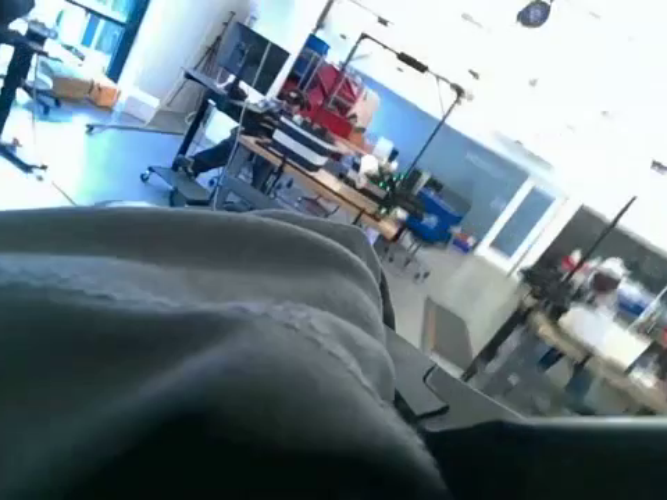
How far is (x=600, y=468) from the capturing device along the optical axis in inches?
1.50

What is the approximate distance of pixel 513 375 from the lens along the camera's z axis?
3.26 m

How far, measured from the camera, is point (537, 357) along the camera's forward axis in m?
3.26

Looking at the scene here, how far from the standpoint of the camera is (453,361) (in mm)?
4097

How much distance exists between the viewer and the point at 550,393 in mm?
3144

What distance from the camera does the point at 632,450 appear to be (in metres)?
0.04

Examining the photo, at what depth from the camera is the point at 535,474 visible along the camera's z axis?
0.124 ft

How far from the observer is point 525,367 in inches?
128.22
